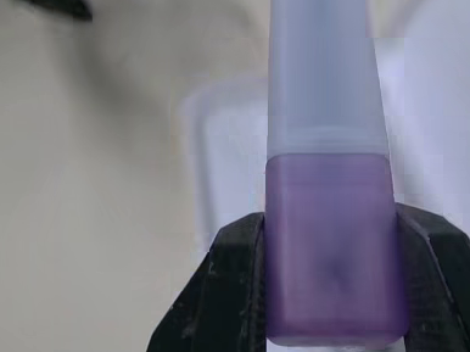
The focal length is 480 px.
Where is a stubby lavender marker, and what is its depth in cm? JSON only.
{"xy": [334, 284], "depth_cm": 8.3}
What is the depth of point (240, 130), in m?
0.227
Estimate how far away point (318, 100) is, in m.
0.104
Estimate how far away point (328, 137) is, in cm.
9.9
